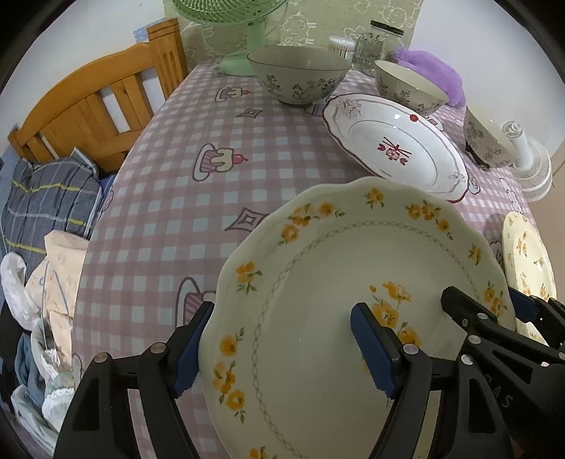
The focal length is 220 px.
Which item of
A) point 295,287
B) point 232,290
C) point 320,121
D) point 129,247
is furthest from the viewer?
point 320,121

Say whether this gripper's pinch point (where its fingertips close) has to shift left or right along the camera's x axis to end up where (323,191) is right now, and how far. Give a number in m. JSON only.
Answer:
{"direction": "right", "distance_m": 0.023}

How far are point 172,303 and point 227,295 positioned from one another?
0.069m

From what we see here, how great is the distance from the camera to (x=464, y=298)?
0.328 ft

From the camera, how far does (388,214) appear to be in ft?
0.451

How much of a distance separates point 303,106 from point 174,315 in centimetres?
28.0

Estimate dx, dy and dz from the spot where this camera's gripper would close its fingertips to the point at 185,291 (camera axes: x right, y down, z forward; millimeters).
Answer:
(-71, -3, 10)

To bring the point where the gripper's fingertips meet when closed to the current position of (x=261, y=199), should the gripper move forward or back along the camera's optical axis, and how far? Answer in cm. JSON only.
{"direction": "forward", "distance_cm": 4.5}

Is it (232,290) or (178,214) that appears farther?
(178,214)

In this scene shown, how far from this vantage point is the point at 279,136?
0.697 ft

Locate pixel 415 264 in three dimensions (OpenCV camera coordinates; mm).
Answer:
(93, 13, 135)

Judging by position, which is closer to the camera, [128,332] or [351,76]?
[128,332]

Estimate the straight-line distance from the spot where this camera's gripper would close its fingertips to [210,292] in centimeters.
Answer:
5.3

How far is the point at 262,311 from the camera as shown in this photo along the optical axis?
0.362 feet

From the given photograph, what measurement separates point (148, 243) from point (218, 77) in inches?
13.09

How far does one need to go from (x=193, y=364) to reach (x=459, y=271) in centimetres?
18.2

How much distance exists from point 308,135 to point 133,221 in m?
0.199

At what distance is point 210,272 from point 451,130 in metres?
0.455

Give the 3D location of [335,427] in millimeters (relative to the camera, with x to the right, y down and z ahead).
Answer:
(30, 106, 92)

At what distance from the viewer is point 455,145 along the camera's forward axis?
0.822 ft

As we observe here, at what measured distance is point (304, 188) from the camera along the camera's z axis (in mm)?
183

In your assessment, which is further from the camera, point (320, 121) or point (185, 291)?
point (320, 121)

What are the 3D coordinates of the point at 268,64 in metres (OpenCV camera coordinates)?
(-0.017, -0.191, 0.166)

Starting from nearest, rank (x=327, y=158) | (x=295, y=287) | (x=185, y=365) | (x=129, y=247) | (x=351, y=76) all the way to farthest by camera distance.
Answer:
(x=185, y=365) < (x=295, y=287) < (x=129, y=247) < (x=327, y=158) < (x=351, y=76)

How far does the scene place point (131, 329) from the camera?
0.124 metres

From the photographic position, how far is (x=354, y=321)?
11.0cm

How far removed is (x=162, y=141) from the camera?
0.207 meters
